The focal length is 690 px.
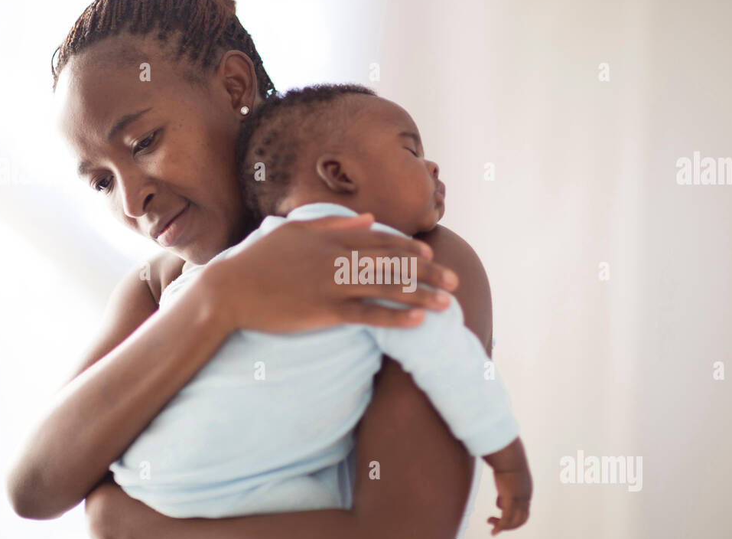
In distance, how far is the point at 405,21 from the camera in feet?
5.88

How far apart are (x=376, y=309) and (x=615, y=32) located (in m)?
1.43

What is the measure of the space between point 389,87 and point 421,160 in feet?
3.57

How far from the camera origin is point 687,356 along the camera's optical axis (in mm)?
1686

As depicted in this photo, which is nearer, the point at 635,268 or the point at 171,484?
the point at 171,484

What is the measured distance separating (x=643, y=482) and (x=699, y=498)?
0.13 m

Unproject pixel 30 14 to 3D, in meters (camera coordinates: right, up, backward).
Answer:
(-0.83, 0.62, -1.74)

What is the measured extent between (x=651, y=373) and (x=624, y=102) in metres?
0.68

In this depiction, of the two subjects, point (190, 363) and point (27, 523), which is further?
point (27, 523)

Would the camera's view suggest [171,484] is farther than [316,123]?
No

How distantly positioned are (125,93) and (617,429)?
143 cm

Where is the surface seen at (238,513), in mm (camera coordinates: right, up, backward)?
(-117, -223, -617)

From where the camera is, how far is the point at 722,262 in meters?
1.68

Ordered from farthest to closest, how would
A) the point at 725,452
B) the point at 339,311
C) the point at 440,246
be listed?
the point at 725,452, the point at 440,246, the point at 339,311

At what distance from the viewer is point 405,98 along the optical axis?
179 centimetres

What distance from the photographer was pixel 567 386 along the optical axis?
5.70ft

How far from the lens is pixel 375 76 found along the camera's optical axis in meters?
1.77

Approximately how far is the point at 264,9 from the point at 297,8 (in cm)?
8

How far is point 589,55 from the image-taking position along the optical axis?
1.74 meters

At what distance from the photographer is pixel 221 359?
0.64 meters

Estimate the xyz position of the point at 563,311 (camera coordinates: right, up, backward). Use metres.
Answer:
(0.51, -0.11, -1.75)

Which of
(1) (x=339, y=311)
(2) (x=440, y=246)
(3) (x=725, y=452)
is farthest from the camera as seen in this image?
(3) (x=725, y=452)

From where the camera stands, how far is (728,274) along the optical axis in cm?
168
